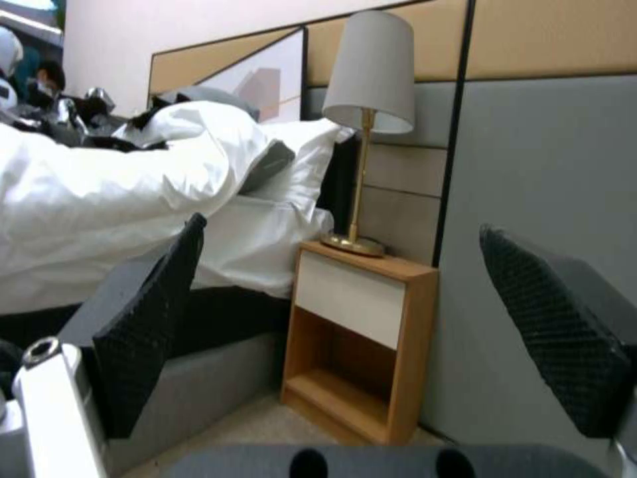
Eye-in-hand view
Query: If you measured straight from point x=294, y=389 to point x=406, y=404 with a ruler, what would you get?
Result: About 0.354 meters.
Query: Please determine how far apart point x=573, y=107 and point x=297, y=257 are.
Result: They're about 0.852 meters apart.
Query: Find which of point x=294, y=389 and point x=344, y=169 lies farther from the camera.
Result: Point x=344, y=169 lies farther out.
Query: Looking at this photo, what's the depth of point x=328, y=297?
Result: It's about 0.981 meters away.
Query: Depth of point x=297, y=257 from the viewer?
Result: Close to 1.058 meters.
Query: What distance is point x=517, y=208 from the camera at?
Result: Approximately 0.944 meters.
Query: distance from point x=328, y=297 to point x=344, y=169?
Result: roughly 0.438 meters
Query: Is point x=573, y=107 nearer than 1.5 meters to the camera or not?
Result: Yes
